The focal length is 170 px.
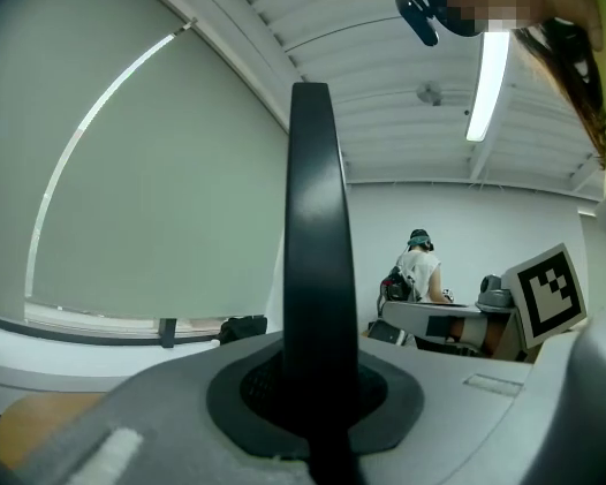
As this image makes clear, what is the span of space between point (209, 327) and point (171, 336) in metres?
0.376

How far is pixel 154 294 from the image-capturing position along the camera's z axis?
0.782 m

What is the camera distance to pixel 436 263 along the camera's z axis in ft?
3.786

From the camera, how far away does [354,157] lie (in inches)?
91.58

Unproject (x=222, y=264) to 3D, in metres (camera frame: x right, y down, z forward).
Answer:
(-0.580, 0.157, 1.190)

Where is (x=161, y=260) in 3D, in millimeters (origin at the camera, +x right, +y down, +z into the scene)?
(-791, 100, 819)

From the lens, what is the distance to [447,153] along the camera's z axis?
1728 mm

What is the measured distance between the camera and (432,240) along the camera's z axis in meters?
2.001

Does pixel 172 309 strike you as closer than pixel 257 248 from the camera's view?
Yes

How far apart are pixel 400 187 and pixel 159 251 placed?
286.1cm

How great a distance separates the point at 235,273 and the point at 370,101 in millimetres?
2080

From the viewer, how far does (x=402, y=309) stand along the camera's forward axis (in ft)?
0.523

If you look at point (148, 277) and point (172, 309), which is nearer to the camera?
point (148, 277)

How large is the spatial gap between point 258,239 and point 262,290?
1.603 feet

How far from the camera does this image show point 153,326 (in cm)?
86.9

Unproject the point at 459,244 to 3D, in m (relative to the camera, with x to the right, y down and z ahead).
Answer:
(2.039, 0.019, 1.825)

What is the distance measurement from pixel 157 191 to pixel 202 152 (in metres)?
0.387

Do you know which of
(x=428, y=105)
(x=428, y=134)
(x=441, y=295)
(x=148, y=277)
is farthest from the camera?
(x=428, y=134)

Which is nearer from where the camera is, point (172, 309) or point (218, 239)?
point (172, 309)

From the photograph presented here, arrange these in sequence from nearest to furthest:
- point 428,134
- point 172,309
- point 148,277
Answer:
point 148,277 → point 172,309 → point 428,134

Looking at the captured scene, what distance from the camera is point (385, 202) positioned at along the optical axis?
239.6cm

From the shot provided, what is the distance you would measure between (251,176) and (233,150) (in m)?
0.258

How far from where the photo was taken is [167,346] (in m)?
0.853
